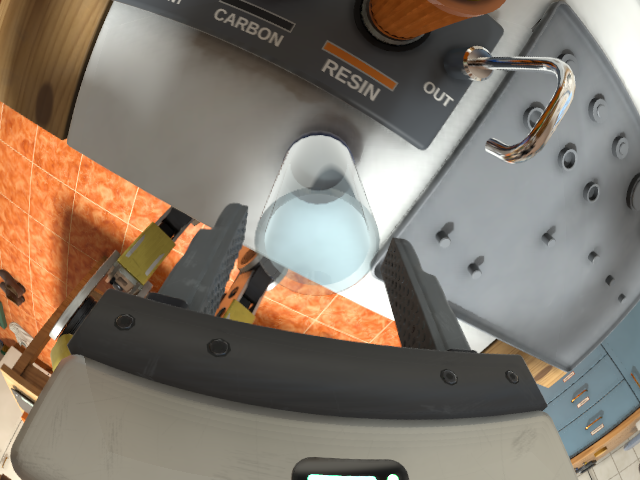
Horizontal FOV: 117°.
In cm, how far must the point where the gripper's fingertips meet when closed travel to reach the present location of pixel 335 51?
13.8

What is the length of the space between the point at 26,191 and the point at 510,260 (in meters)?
1.99

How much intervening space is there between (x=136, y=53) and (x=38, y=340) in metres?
1.22

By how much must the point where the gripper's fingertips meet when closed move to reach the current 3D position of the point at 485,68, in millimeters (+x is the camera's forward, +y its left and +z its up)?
(1, -103, 105)

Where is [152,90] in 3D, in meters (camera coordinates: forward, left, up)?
(0.228, 0.148, 0.132)

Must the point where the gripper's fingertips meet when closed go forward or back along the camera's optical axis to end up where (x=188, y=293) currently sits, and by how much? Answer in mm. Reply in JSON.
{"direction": "back", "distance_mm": 69}

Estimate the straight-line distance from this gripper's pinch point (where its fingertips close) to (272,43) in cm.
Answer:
14.7

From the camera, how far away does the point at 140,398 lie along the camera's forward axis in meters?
0.04

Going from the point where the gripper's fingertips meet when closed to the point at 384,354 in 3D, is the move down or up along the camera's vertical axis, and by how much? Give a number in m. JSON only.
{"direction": "down", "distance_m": 0.026}

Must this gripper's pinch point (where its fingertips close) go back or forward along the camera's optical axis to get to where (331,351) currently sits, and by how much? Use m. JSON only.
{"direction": "back", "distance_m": 0.090}

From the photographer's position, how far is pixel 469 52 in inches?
6.23

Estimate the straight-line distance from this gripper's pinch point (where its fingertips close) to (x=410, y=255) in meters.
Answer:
0.04

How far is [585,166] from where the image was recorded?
0.25 m

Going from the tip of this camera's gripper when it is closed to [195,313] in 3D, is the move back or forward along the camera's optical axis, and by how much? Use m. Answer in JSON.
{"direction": "back", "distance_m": 0.090}

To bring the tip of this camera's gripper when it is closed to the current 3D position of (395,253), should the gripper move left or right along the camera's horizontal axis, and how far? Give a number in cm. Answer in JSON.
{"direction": "right", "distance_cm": 3.6}

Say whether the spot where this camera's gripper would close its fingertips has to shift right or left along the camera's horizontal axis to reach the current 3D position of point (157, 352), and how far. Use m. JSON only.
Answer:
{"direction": "left", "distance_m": 0.029}

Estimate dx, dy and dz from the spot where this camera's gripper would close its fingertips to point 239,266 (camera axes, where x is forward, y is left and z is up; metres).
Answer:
(0.599, 0.197, -0.066)

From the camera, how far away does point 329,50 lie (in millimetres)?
192

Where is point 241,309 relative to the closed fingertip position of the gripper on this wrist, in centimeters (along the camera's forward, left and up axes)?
(50.0, 16.9, -15.1)

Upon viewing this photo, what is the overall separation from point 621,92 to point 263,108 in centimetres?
38.5
